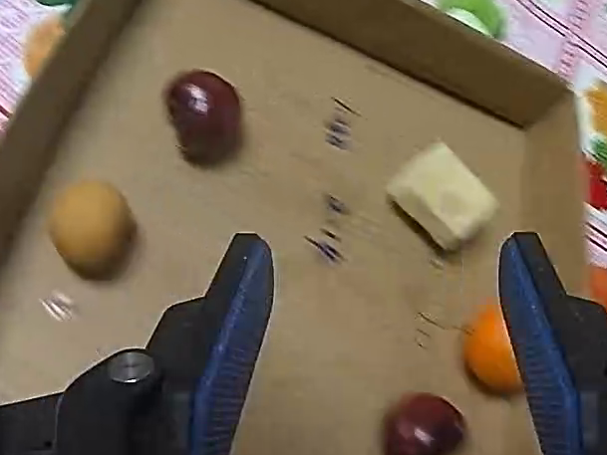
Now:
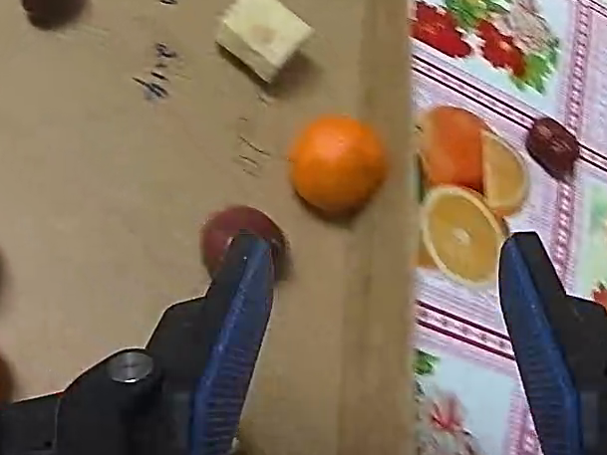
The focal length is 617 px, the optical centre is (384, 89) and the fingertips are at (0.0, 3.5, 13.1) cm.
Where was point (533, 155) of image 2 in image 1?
out of view
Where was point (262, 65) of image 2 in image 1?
[442, 232]
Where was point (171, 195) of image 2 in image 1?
[347, 372]
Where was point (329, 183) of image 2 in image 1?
[505, 365]
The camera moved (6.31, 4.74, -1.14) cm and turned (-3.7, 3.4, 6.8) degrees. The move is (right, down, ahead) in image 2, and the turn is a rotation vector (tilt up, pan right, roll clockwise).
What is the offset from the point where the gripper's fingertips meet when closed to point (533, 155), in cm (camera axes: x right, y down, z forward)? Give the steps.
In image 1: out of view, so can't triangulate
Depth by eye: about 30.6 cm
Right of the camera: about 7.6 cm
Down from the camera: about 3.3 cm
Offset = (right, down, depth) - fingertips = (7.6, 3.3, 30.6) - (0.0, 3.5, 13.1) = (7.6, -0.2, 17.5) cm
Between the fingers? no
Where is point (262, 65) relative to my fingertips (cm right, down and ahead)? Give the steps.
In image 1: (442, 232)
Lens distortion: small
With the camera's turn undone = (442, 232) rotated by (3.7, -3.4, -6.8) degrees = (419, 185)
Parallax in x = 419 - 262 = 157 px
Pixels from centre = 419 - 384 = 35 px
Depth = (focal length * move right - pixels from centre * move ahead) / parallax = (617 * 6.31 - 35 * (-1.14)) / 157 = (3893.27 - (-39.9)) / 157 = 3933.17 / 157 = 25.1 cm
Right of the camera = (x - centre x) * depth / focal length = (262 - 384) * 25.1 / 617 = -5.0 cm
Down from the camera = (y - centre y) * depth / focal length = (65 - 89) * 25.1 / 617 = -1.0 cm
Offset = (right, down, depth) - fingertips = (-5.0, -1.0, 25.1) - (0.0, 3.5, 13.1) = (-5.0, -4.5, 12.0) cm
Between the fingers? no
